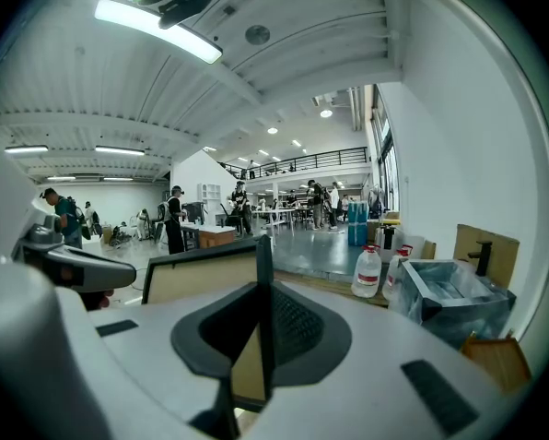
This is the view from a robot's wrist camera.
nearer item, the point at column 356, row 262 vs the point at column 155, row 170	The point at column 356, row 262.
nearer of the point at column 346, row 276 and the point at column 375, row 118	The point at column 346, row 276.
the point at column 311, row 112 or the point at column 351, row 246 farther away	The point at column 311, row 112.
the point at column 285, row 136 distance from viewpoint	636 cm.
